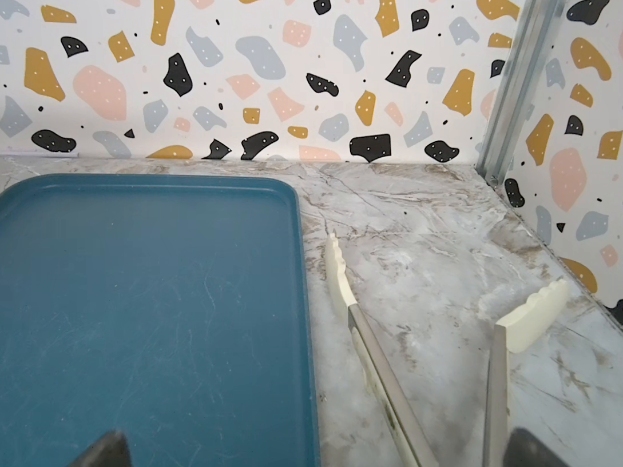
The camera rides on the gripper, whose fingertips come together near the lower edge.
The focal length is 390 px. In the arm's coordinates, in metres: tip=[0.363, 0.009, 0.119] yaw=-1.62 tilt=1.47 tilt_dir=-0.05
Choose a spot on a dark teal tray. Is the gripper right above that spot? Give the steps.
Dark teal tray: pixel (109, 306)
Going straight down, the gripper lands: below the picture
Offset right in the picture: about -0.131 m
Offset up in the picture: about 0.142 m
Picture right, in the arm's axes = (cos(yaw), sin(yaw)) = (cos(-1.62), sin(-1.62)) = (-0.049, -0.999)
Picture up, in the arm's axes = (-sin(yaw), cos(yaw)) = (0.999, -0.049)
Move = offset right * picture right + offset up * picture up = -0.131 * (-0.049, -0.999) + 0.142 * (0.999, -0.049) = (0.148, 0.124) m
Goal = tip + move = (0.363, 0.009) + (0.148, 0.124) = (0.511, 0.133) m
Length of the move = sqrt(0.148^2 + 0.124^2) = 0.193 m
Lined up (within 0.02 m)? 0.193 >= 0.02, so no
